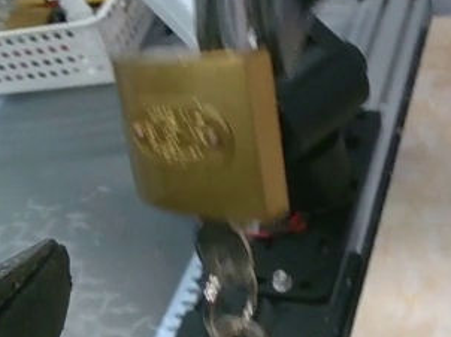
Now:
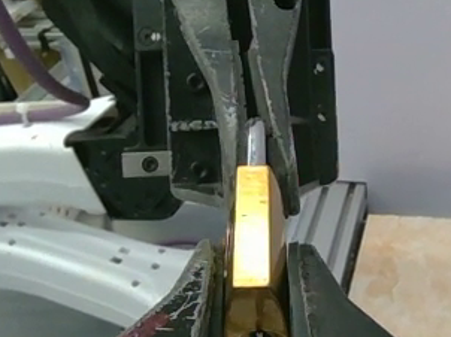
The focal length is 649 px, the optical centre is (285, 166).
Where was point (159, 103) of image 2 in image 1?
moved
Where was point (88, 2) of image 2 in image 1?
moved
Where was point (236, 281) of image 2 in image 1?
moved
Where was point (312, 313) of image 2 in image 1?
on the gripper
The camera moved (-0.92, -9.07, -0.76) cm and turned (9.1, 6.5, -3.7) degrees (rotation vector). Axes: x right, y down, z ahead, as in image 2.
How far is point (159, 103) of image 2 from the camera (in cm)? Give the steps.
Same point in image 1: it moved, so can't triangulate
Estimated depth ≈ 22.5 cm
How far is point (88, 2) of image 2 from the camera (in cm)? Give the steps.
Same point in image 1: it moved, so can't triangulate
Estimated depth ≈ 30.7 cm
